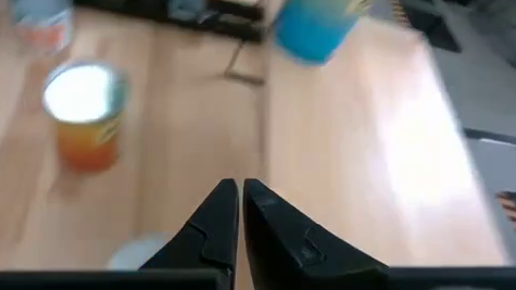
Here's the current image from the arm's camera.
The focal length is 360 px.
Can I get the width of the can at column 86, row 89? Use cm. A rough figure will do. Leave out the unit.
6
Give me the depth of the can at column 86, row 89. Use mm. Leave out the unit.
297
